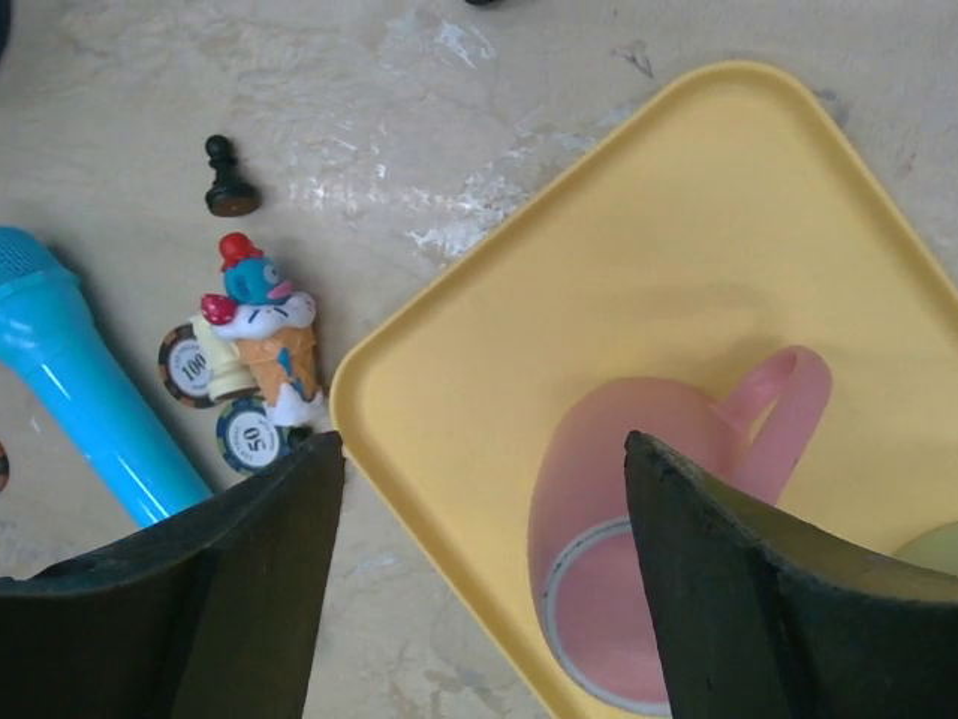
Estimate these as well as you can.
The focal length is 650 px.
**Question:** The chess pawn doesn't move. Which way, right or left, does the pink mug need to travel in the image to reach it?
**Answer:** left

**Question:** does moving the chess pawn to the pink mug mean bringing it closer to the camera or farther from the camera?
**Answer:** closer

